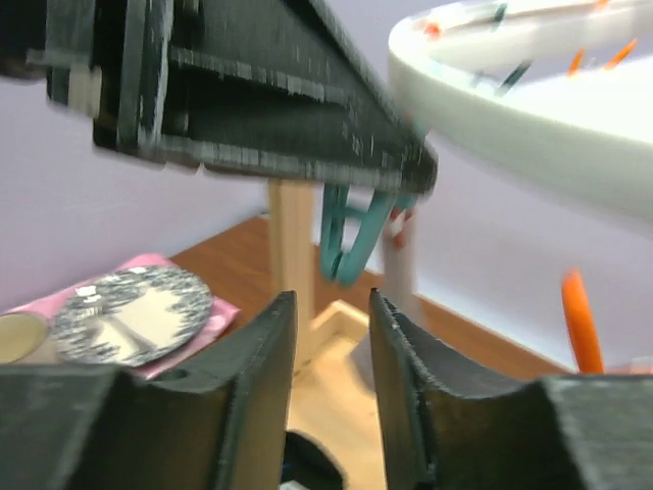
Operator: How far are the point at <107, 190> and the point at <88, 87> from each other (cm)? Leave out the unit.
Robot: 62.4
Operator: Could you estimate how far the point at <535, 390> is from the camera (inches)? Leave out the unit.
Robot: 1.3
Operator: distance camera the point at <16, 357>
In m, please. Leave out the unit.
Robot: 0.435
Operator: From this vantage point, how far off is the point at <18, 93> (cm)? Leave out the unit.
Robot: 49.6
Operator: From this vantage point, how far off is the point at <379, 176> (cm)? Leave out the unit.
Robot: 12.1
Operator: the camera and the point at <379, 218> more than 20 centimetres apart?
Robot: no
